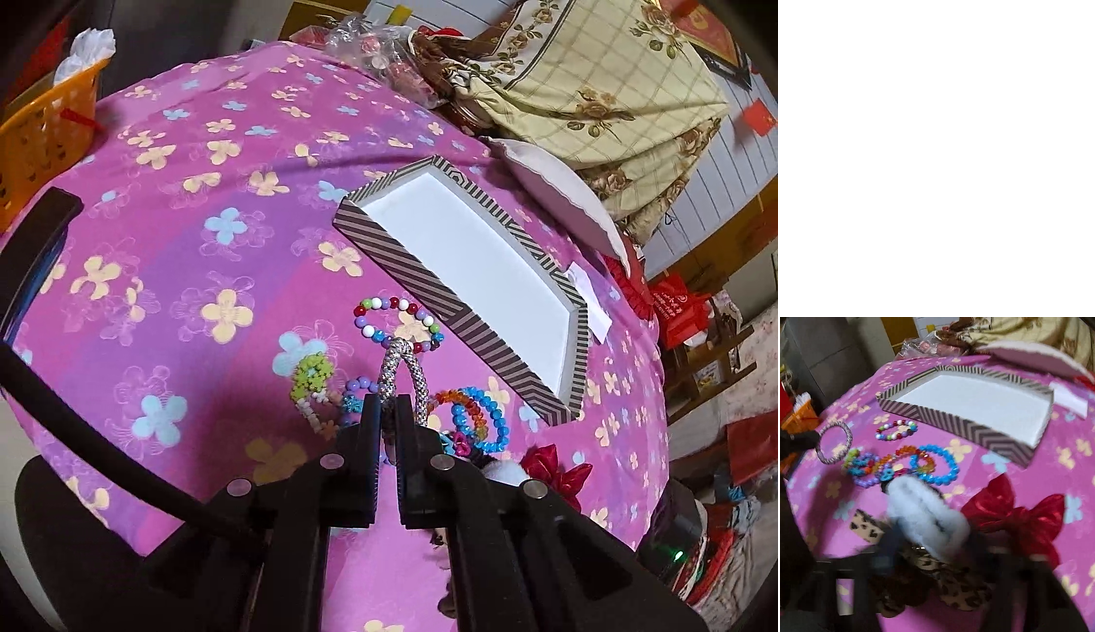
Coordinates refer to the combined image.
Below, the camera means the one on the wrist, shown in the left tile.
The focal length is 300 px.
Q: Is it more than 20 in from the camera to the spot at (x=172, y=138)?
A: Nope
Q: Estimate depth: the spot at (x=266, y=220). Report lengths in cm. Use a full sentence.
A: The spot at (x=266, y=220) sits 24.6 cm from the camera.
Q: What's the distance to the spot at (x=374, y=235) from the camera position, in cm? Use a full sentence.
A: The camera is separated from the spot at (x=374, y=235) by 26.0 cm.
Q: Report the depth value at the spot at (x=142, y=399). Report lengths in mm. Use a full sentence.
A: The camera sees the spot at (x=142, y=399) at a depth of 141 mm.
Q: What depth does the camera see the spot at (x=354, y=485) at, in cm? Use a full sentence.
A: The distance between the lens and the spot at (x=354, y=485) is 6.9 cm.
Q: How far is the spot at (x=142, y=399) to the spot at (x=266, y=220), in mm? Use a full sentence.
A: The distance of the spot at (x=142, y=399) from the spot at (x=266, y=220) is about 185 mm.
